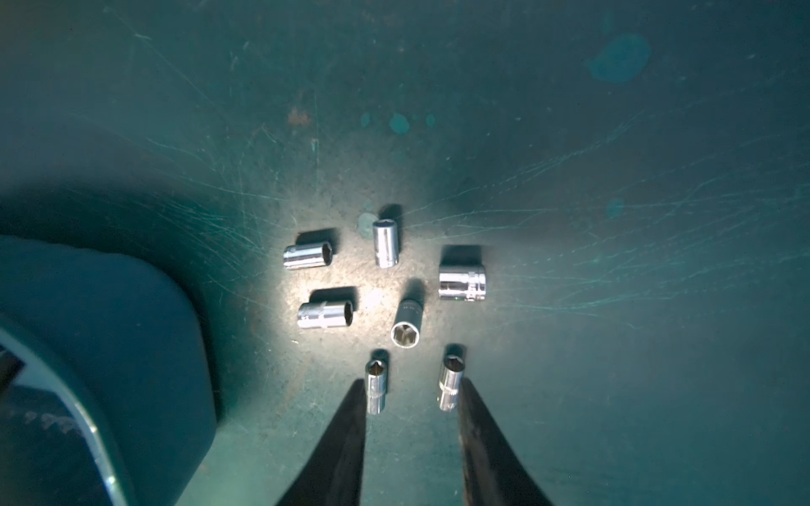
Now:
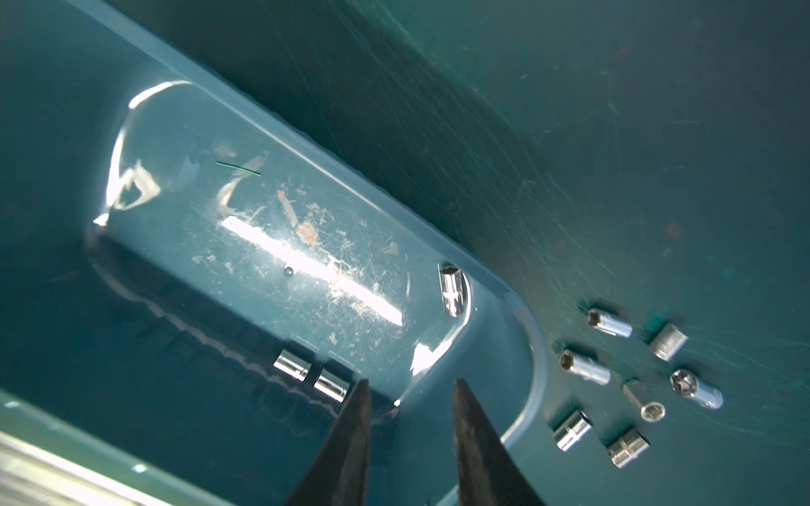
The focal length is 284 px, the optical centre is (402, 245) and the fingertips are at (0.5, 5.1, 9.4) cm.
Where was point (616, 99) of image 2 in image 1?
[138, 27]
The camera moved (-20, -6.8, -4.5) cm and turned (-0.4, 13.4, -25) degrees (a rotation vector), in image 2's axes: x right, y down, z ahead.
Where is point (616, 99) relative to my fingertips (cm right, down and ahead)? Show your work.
Same point in image 1: (138, 27)
Lens distortion: small
Without the rotation = (138, 27) rotated by (0.4, -13.4, 25) degrees = (146, -162)
Shift in x = 146 - 616 = -470 px
Pixels from centre = 146 - 402 = -256 px
Depth = (focal length * move right - pixels from centre * move ahead) / shift = (284 * (-20) - (-256) * (-4.5)) / (-470) = (-5680 - 1152) / (-470) = -6832 / (-470) = 14.5 cm
Right of the camera: about 10.9 cm
Down from the camera: about -6.9 cm
Offset = (right, down, depth) - fingertips = (10.9, -6.9, 14.5) - (0.5, 5.1, 9.4) = (10.4, -12.0, 5.1) cm
Between the fingers? no
